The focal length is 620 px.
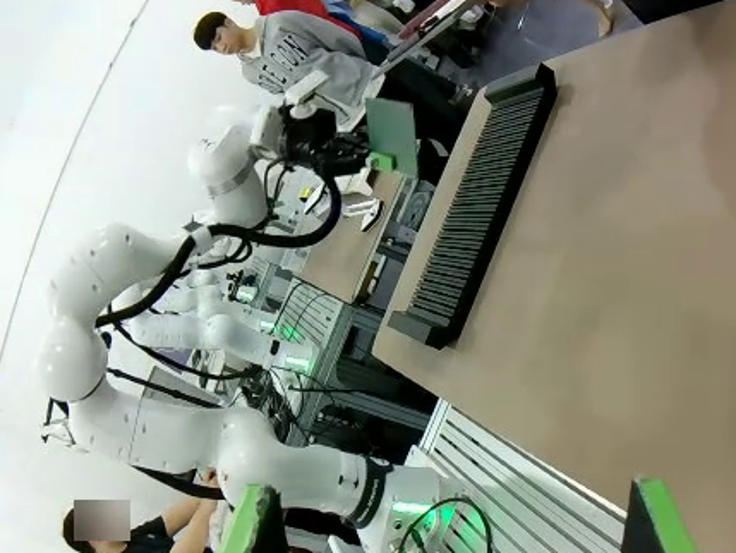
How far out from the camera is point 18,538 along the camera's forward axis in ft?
11.368

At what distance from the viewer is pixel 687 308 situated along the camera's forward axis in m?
0.525

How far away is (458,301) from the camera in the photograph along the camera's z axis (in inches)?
35.87

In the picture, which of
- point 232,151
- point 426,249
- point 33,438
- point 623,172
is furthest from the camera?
point 33,438

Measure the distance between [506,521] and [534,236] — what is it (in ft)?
1.407

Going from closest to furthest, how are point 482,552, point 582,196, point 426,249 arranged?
point 582,196, point 482,552, point 426,249

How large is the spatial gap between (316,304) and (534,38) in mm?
2083

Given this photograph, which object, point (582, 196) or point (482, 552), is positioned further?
point (482, 552)

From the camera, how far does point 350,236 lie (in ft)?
7.856

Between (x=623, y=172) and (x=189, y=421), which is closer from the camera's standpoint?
(x=623, y=172)

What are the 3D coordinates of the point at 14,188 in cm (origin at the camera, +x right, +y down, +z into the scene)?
(-300.8, -77.9, 463.2)

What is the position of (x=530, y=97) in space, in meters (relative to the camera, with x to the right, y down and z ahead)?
(0.260, -0.296, 0.957)

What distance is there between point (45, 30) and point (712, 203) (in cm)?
543.9

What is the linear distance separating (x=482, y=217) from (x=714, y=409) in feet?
1.817

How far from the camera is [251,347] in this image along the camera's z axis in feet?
6.858

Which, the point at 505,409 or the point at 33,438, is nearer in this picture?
the point at 505,409

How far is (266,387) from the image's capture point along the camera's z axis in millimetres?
2415

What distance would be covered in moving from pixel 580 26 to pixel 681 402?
9.443ft

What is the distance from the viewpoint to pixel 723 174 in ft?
1.771

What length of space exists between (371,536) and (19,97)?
500.6cm

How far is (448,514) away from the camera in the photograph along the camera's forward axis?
3.263 ft

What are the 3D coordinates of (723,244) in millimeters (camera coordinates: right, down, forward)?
(328, -34, 508)

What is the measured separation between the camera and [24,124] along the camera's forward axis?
180.25 inches
